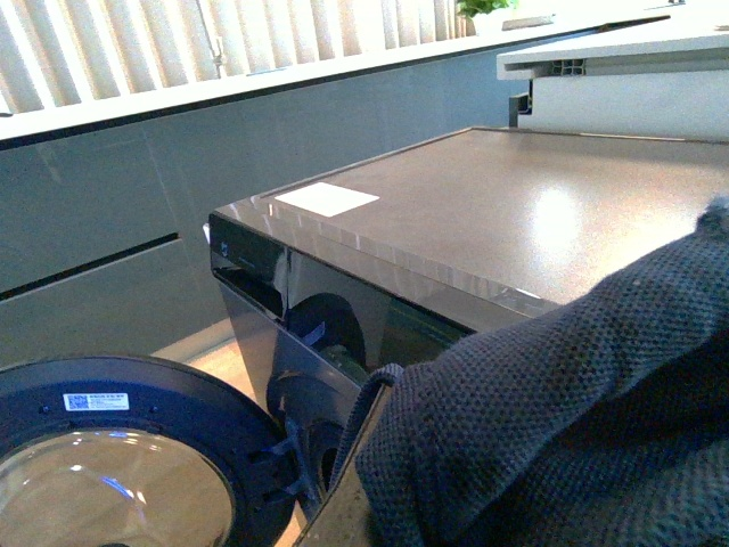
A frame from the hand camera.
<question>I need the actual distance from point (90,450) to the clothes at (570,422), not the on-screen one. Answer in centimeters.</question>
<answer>62.9 cm</answer>
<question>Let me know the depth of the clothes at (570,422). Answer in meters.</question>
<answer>0.061 m</answer>
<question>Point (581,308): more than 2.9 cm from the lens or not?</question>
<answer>yes</answer>
